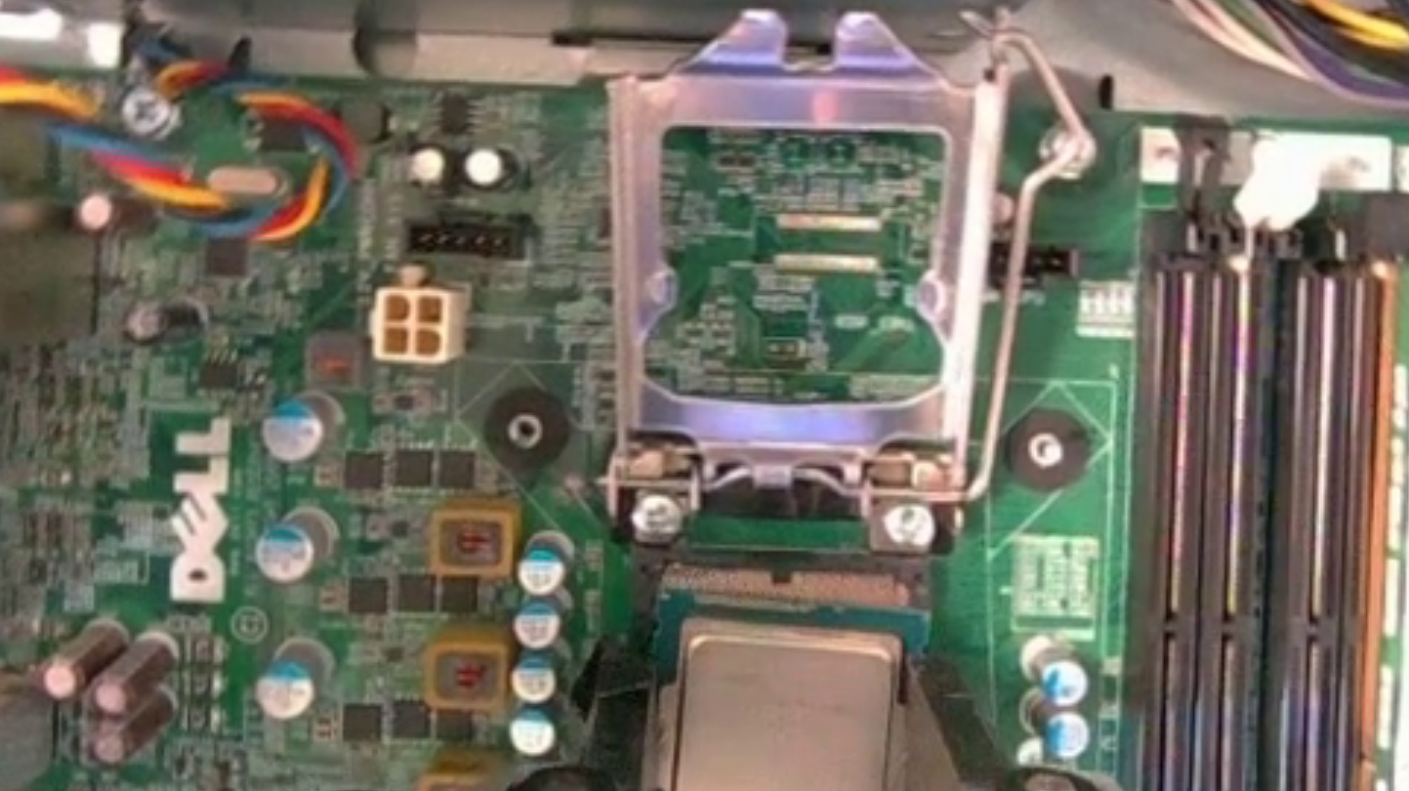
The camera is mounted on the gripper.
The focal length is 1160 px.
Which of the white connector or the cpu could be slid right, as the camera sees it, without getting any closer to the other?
the cpu
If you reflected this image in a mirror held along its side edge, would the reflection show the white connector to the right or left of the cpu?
right
